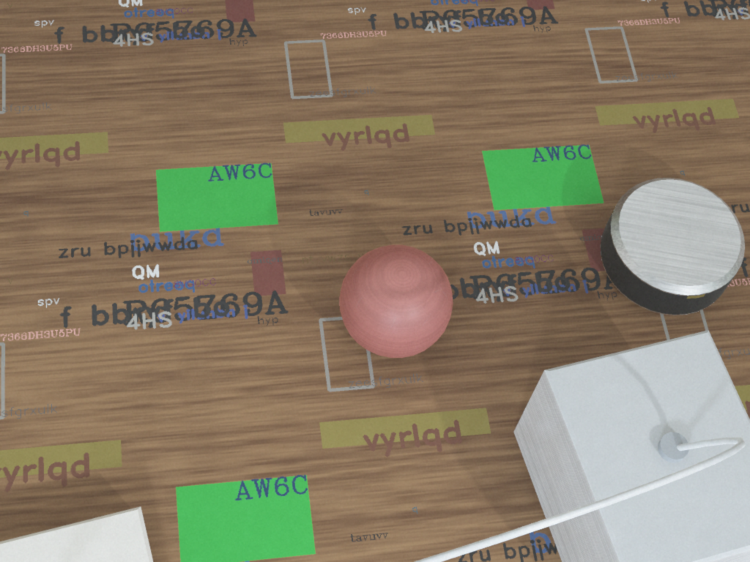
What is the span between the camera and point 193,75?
34.15 inches

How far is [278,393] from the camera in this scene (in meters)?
0.763

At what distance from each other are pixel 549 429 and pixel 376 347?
0.369 feet

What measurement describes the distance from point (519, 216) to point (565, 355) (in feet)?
0.333

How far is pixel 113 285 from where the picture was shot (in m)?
0.786

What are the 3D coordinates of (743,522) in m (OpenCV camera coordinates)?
(0.187, 0.122, 0.654)

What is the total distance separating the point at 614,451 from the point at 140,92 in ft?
1.309

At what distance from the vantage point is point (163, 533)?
716 mm

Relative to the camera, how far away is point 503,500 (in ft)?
2.440

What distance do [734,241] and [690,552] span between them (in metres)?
0.235

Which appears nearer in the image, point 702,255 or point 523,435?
point 523,435

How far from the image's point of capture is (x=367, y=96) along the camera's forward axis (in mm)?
873

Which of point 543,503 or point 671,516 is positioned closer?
point 671,516

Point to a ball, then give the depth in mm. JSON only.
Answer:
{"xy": [395, 301], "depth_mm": 728}

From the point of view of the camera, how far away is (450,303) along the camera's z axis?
751 millimetres

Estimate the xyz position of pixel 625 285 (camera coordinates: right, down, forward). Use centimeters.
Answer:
(15.6, 0.3, 80.4)

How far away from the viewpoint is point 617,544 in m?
0.643
